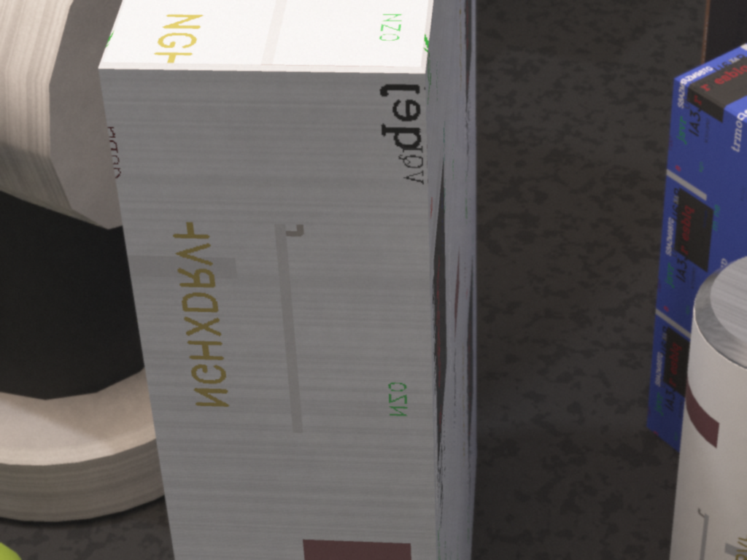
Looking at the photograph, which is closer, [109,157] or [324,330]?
[324,330]

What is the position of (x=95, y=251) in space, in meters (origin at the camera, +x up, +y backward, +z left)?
(0.009, -0.599, 0.090)

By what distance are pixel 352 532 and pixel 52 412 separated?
0.262 metres

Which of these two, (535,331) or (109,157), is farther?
(535,331)

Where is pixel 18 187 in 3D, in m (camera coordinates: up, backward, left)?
(0.027, -0.550, 0.106)

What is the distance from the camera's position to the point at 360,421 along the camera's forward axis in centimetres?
36.4

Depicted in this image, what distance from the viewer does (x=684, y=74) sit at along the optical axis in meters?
0.564

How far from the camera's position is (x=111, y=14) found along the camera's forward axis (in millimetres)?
532

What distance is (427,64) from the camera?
12.43 inches

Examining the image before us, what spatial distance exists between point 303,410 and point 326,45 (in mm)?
81

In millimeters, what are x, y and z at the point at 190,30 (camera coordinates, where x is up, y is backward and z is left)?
(44, -323, 32)

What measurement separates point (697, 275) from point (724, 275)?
83 millimetres

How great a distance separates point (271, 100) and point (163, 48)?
0.021 metres

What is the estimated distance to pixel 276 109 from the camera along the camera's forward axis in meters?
0.318

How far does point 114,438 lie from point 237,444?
252mm

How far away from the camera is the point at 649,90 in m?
0.824

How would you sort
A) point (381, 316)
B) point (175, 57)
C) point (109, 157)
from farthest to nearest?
point (109, 157)
point (381, 316)
point (175, 57)

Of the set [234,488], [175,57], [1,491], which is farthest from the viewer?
[1,491]

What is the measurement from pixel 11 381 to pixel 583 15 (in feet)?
1.209

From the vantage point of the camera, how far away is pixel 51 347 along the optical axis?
2.021 ft

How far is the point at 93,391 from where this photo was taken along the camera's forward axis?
0.631 meters

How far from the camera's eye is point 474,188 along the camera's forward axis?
0.562 meters

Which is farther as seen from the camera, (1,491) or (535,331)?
(535,331)
